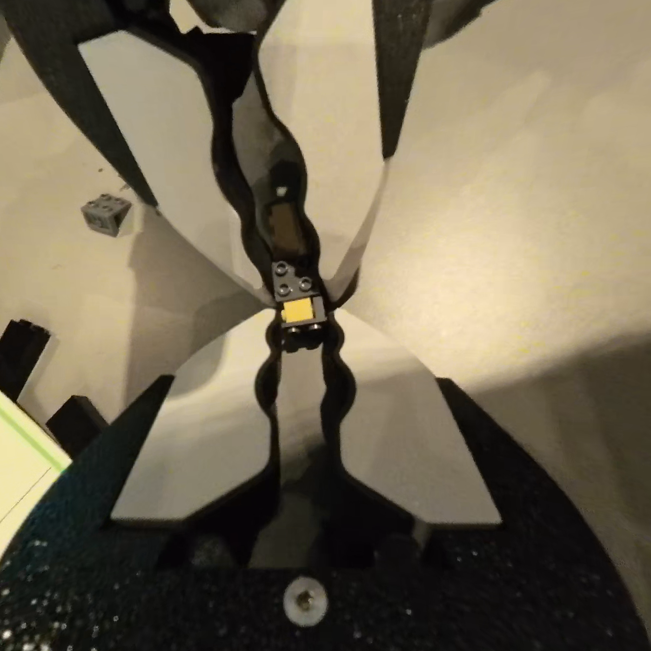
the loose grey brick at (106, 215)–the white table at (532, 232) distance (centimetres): 18
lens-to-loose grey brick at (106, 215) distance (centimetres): 16
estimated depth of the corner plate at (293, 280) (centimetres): 14
